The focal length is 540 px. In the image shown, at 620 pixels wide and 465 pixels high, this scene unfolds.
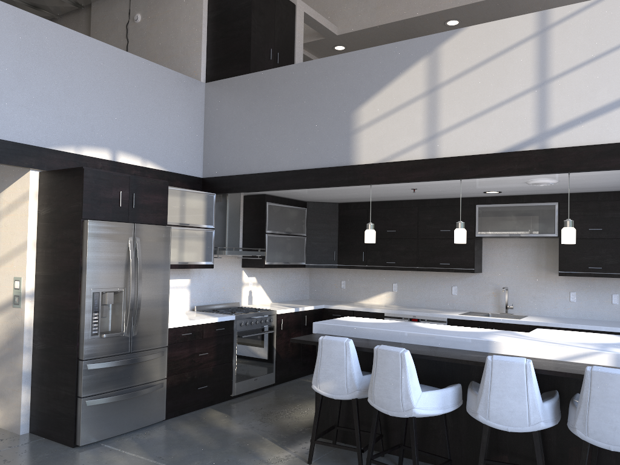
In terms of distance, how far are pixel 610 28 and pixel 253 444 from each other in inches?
165

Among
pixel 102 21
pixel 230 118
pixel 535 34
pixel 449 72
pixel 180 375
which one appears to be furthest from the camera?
pixel 102 21

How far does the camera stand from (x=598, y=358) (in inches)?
135

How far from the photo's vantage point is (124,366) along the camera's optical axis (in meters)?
4.45

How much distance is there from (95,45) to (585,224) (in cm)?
529

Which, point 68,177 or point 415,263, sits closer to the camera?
point 68,177

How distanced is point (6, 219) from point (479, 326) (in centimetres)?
488

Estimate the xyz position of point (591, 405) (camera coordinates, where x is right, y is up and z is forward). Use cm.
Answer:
(156, -91, 296)

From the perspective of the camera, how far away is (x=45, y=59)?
15.0ft

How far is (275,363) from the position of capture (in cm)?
627

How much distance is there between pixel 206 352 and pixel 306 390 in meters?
1.39

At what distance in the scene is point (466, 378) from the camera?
387 cm

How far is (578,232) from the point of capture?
5824 mm

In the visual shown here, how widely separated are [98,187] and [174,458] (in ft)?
7.15

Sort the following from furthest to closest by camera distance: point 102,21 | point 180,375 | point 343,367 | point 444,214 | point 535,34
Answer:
point 102,21
point 444,214
point 180,375
point 535,34
point 343,367

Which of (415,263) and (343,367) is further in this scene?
(415,263)

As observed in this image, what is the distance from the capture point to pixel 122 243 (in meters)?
4.42

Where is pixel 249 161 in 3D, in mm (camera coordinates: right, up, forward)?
(-656, 851, 5792)

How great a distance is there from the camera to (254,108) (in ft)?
19.0

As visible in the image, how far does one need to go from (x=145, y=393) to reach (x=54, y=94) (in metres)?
2.70

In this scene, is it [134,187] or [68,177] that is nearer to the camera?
[68,177]

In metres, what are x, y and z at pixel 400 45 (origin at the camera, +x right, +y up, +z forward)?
(0.82, 1.77, 4.88)

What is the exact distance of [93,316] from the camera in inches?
166
